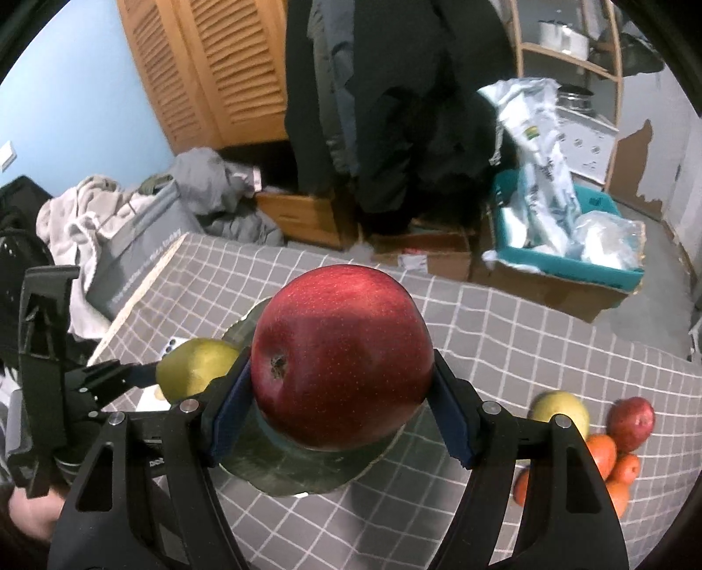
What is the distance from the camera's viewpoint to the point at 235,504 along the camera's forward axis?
0.205 m

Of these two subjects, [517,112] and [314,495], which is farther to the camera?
[517,112]

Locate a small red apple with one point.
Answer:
[632, 422]

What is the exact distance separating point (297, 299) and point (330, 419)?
0.137 ft

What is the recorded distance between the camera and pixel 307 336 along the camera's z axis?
0.083 metres

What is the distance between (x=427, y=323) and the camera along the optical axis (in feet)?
1.000

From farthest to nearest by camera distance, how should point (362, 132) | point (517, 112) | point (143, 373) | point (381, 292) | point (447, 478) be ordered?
point (362, 132), point (517, 112), point (447, 478), point (143, 373), point (381, 292)

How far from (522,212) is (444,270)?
0.275 m

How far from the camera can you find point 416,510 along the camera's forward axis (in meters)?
0.173

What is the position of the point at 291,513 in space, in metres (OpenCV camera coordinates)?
(-0.048, 0.232, 0.197)

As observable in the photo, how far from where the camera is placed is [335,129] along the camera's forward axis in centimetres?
49.4

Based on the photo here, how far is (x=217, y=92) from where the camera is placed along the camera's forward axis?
2.012ft

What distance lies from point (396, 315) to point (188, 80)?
0.986 metres

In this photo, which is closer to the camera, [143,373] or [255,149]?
[143,373]

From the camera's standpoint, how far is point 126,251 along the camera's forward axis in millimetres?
439

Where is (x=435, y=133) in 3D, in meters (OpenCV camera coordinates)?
(0.204, -0.322, 0.489)

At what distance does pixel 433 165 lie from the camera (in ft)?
1.749

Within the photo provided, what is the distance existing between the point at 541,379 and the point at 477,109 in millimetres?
457

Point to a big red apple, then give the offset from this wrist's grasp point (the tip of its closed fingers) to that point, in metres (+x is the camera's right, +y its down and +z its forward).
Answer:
[340,358], offset (-0.001, -0.014, -0.050)
